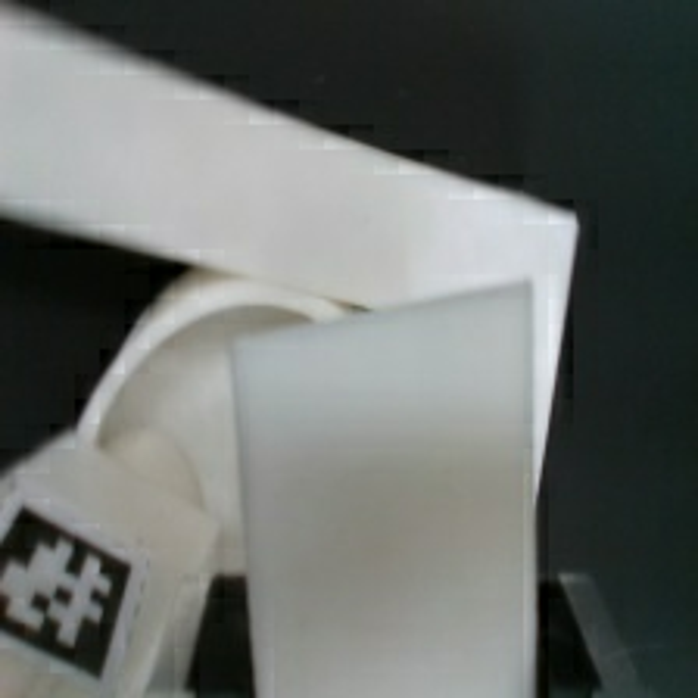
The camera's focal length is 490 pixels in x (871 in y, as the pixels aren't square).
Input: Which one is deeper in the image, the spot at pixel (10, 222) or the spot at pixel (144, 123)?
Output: spot at pixel (10, 222)
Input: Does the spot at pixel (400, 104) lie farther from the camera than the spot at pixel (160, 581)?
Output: Yes
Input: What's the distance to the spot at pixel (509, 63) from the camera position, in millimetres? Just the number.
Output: 144
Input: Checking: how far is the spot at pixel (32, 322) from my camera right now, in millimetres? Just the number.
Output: 133
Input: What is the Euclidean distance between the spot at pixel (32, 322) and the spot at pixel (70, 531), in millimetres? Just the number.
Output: 59
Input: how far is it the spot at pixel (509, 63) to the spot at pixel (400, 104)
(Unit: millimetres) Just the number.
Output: 33
